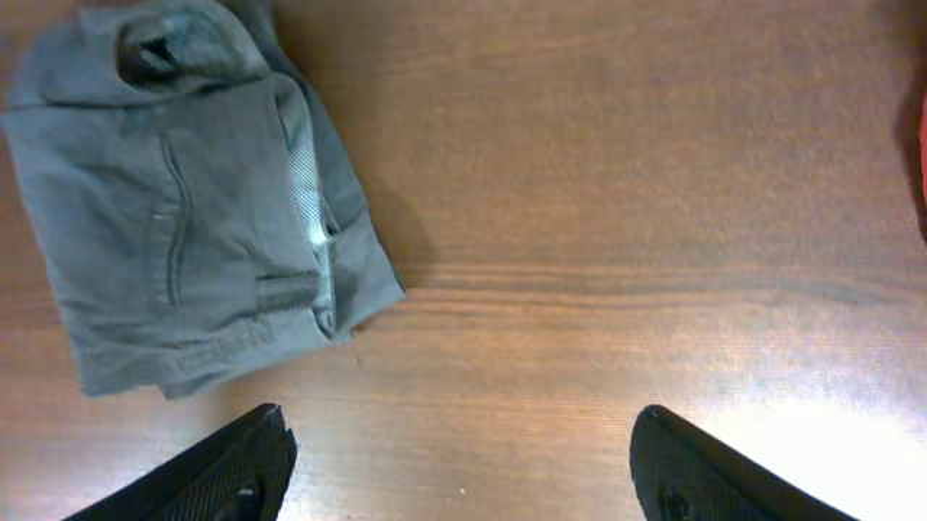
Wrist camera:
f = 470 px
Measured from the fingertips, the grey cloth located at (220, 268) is 30.6 centimeters away.
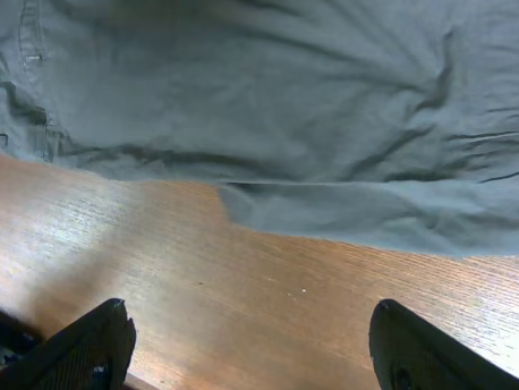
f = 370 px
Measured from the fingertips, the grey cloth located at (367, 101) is 20.7 centimeters away.
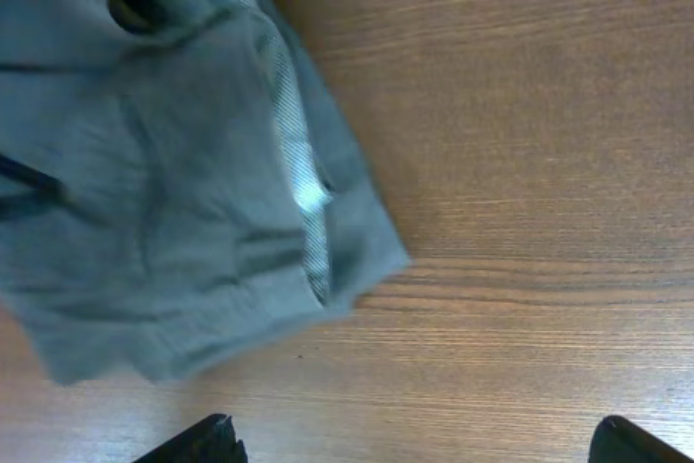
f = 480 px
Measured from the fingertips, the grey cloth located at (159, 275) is 33.5 centimeters away.
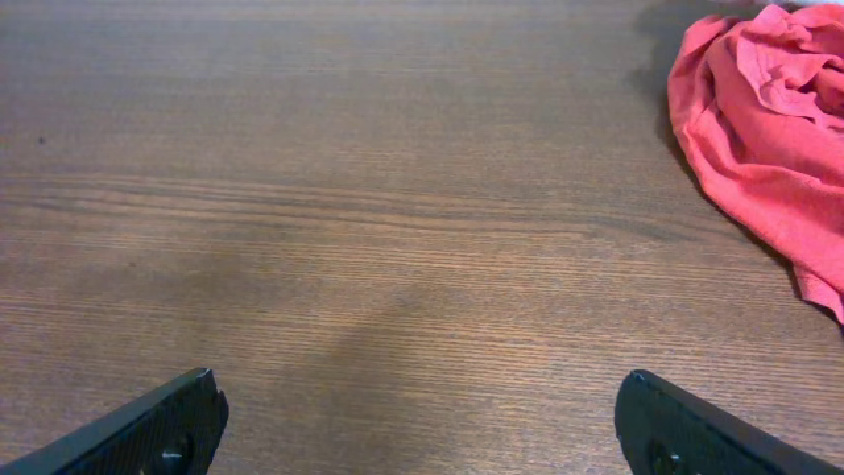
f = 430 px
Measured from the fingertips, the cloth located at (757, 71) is 30.6 centimeters away.
